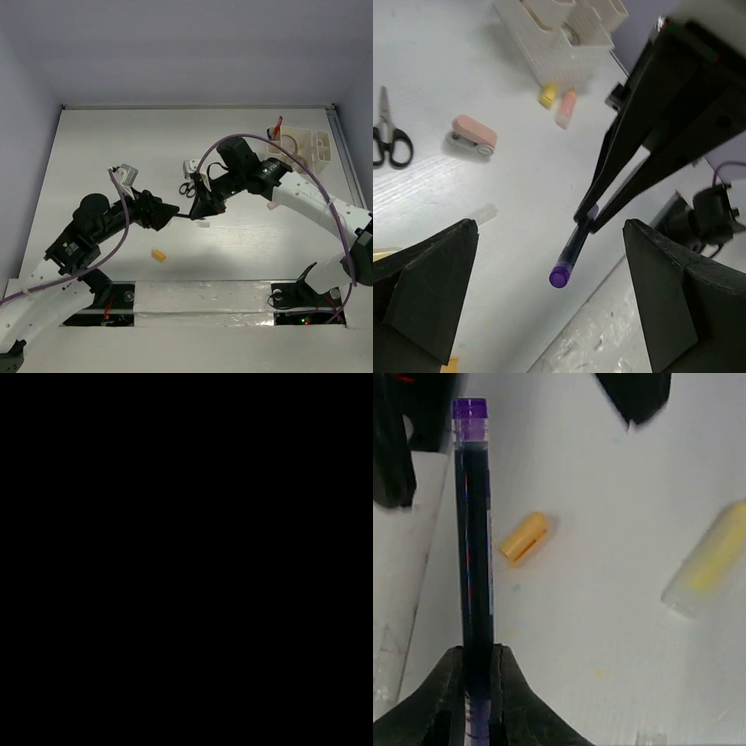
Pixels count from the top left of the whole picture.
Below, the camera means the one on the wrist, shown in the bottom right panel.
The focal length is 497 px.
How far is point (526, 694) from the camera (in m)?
0.10
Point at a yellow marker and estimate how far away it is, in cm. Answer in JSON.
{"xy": [715, 555], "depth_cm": 32.6}
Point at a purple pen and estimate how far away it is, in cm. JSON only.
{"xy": [471, 514], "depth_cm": 13.2}
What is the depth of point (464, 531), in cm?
13.4
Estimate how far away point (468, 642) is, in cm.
14.2
